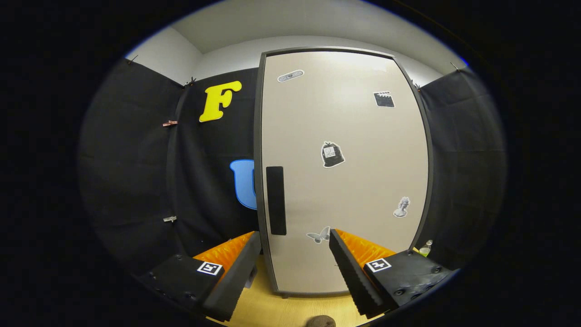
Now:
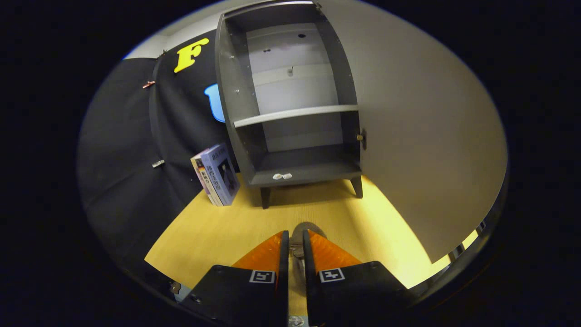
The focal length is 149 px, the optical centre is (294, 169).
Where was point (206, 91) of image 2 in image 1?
[232, 165]
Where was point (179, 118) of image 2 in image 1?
[198, 183]
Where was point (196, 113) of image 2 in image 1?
[217, 185]
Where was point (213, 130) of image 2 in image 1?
[233, 208]
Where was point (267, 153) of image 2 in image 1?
hidden
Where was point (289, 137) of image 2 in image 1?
hidden
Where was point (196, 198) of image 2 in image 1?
hidden
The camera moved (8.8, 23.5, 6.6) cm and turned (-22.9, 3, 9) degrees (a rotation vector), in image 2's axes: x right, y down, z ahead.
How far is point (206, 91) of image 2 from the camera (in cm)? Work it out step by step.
Same point in image 1: (232, 165)
Lens distortion: too large to triangulate
Estimated depth ~ 58.8 cm
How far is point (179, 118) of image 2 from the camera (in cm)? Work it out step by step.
Same point in image 1: (198, 183)
Lens distortion: too large to triangulate
Estimated depth ~ 61.6 cm
